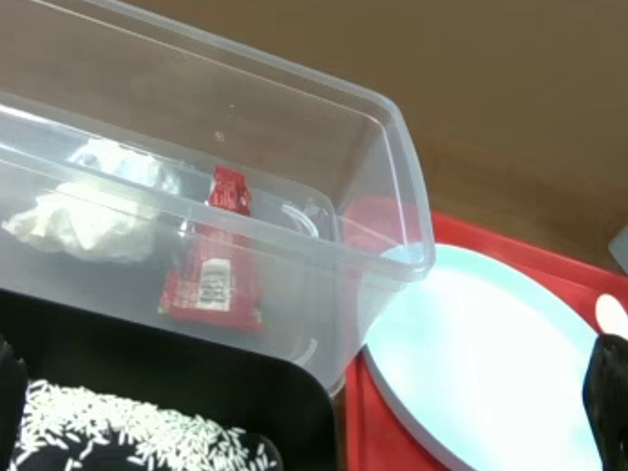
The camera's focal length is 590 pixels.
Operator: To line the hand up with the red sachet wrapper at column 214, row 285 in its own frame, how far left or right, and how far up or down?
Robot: Left 39 mm, down 90 mm.
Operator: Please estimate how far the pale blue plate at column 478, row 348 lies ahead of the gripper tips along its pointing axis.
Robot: 208 mm.
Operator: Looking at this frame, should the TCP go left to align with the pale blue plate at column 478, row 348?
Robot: No.
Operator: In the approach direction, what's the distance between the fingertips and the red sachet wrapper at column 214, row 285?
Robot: 134 mm.
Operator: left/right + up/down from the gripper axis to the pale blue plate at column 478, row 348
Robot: Right 109 mm, down 198 mm.
